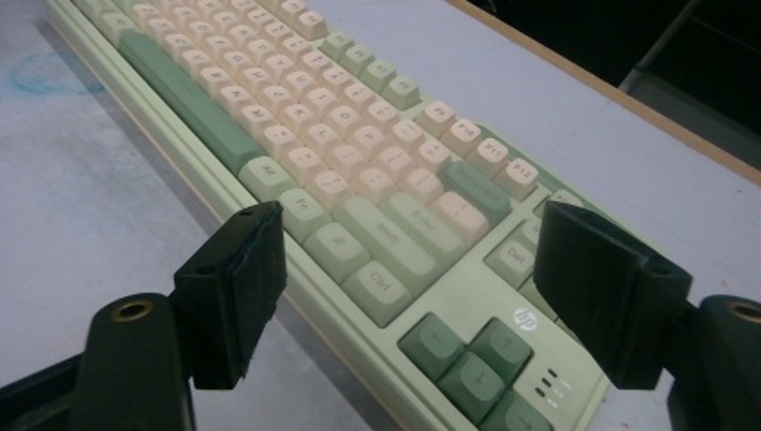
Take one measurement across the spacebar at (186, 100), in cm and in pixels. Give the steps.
Real size ≈ 1.7 cm
Edges: (176, 111), (200, 87)
Size in the image = √((200 - 176)² + (111 - 87)²) = 34 px
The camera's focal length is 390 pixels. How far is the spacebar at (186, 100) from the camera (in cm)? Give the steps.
Distance = focal length · real size / size in the image = 390 · 1.7 / 34 = 19.5 cm
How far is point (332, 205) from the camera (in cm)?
16.9
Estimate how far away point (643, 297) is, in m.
0.07
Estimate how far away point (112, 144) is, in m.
0.20
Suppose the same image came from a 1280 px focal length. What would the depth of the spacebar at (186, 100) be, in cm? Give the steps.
Distance = focal length · real size / size in the image = 1280 · 1.7 / 34 = 64.0 cm
